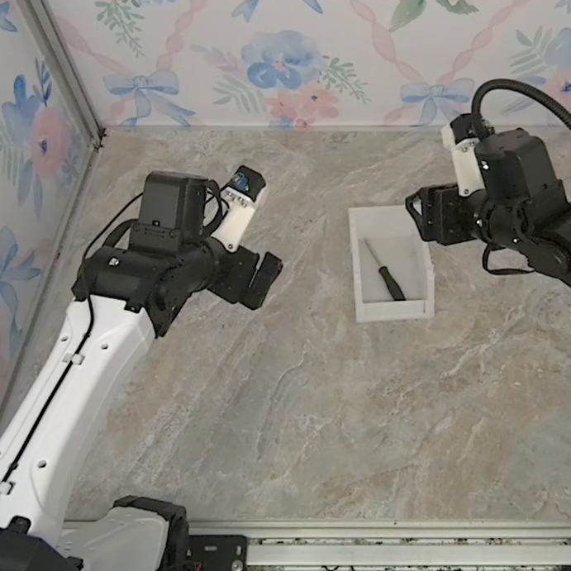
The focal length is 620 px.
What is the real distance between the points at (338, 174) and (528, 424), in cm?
53.8
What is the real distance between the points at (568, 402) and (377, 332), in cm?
29.4
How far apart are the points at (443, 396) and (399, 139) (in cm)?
51.8
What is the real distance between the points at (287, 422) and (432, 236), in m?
0.362
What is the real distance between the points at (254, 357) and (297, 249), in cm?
20.0
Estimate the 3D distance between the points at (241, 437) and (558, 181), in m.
0.560
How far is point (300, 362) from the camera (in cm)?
92.8
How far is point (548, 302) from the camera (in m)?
0.989
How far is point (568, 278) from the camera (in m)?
0.574
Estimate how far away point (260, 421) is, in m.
0.875
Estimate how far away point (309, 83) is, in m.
1.172
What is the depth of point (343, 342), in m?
0.948
